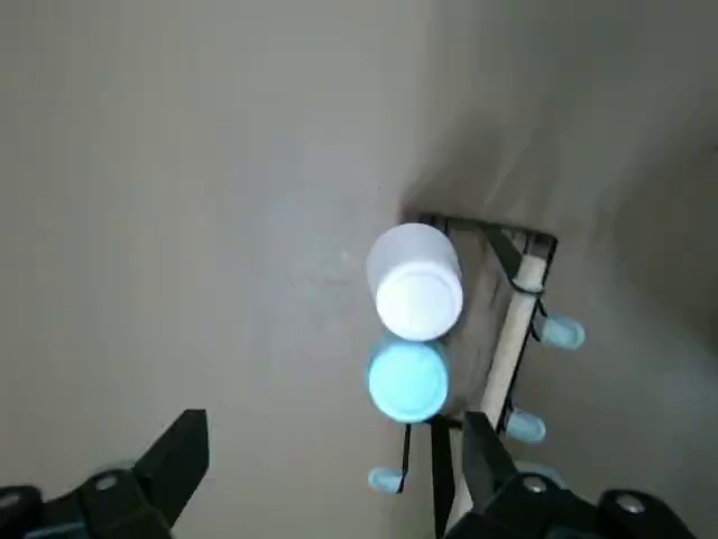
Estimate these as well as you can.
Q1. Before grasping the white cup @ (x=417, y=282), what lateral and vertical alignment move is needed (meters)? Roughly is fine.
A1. 0.04 metres right, then 0.03 metres up

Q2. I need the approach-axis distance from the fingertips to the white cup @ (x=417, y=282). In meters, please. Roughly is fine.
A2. ~0.13 metres

